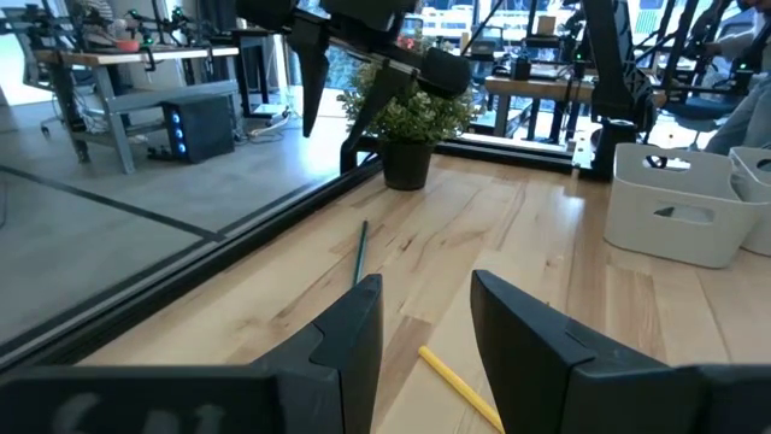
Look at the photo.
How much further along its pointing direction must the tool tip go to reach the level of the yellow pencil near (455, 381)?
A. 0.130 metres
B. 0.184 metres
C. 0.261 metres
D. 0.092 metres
A
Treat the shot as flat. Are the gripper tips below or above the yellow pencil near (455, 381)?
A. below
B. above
B
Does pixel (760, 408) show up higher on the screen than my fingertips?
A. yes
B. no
B
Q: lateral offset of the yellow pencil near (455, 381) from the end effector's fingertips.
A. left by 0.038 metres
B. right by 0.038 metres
B
